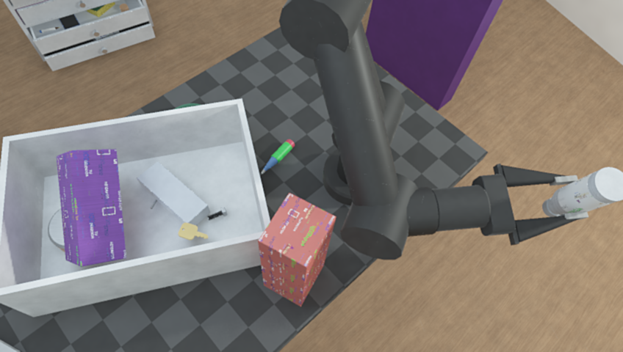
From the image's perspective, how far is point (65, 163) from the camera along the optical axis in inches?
24.88

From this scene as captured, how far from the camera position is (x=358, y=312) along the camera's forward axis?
61.59 inches

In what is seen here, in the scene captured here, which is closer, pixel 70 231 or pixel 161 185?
pixel 70 231

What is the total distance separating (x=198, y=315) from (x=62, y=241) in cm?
24.9

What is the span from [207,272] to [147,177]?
205mm

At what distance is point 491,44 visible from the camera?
7.496 feet

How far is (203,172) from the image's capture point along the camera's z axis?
2.669 ft

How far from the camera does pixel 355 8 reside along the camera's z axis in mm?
491

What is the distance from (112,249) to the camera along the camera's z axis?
25.04 inches

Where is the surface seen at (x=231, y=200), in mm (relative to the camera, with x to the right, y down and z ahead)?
(-144, 44, 788)

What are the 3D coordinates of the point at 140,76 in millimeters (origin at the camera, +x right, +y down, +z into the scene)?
(-799, -466, 2043)

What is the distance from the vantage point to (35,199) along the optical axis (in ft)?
2.424

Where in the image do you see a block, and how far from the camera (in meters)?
(173, 194), 0.750 meters

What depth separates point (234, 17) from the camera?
2.275 m

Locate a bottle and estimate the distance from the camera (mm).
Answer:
[586,193], 576 mm

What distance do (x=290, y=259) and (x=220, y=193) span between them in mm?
304

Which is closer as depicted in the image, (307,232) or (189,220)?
(307,232)

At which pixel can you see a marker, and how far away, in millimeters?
(279,154), 825 millimeters

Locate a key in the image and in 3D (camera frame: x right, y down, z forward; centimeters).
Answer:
(190, 232), at (-19.8, 9.2, 71.4)

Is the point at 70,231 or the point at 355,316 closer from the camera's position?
the point at 70,231

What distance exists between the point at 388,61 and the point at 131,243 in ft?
5.423
